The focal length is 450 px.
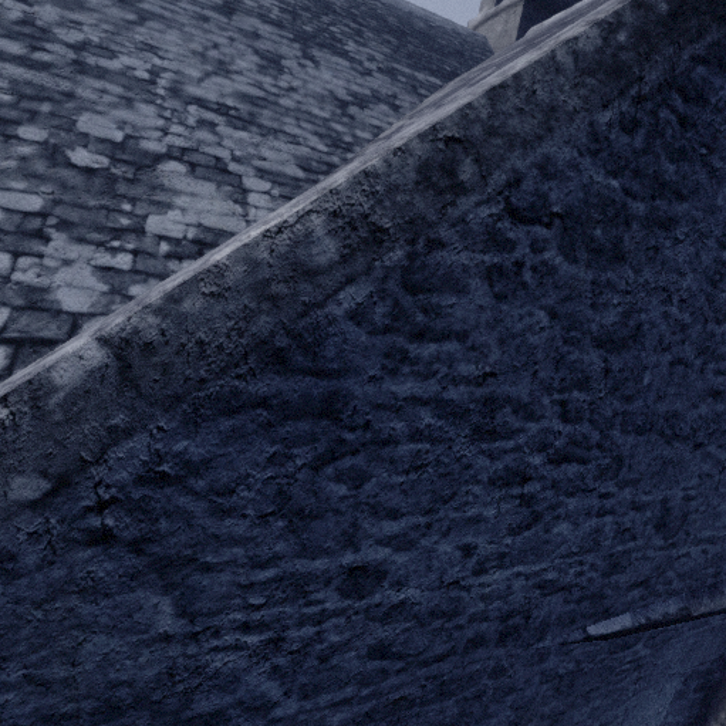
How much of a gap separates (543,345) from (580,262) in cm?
43

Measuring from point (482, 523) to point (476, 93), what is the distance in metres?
2.04

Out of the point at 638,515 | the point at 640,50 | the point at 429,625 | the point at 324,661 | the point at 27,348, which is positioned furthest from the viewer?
the point at 638,515

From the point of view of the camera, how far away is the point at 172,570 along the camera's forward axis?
5.92 ft

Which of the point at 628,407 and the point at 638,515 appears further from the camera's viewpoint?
the point at 638,515

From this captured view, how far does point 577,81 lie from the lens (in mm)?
1792

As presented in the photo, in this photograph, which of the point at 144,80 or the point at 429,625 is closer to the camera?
the point at 429,625

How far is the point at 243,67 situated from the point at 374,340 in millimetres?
4476

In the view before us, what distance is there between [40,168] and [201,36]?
2.60m

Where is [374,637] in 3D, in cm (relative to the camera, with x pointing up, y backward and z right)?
(-135, -235, 7)

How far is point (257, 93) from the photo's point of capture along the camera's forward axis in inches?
182

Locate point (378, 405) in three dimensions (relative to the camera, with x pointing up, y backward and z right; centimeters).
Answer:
(-17, -191, 7)

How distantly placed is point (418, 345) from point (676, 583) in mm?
3214

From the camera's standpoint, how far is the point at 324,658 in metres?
2.27

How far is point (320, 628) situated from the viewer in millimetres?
2188

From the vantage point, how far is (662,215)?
2172 mm

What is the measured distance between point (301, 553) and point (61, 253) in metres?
2.55

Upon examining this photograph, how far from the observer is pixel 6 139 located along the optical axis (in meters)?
3.33

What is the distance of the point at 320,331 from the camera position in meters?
1.70

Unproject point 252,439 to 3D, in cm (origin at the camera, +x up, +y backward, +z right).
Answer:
(-28, -175, -41)

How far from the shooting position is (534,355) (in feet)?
7.04

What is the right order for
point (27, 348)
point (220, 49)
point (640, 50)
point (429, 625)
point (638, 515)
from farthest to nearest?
point (220, 49)
point (638, 515)
point (27, 348)
point (429, 625)
point (640, 50)
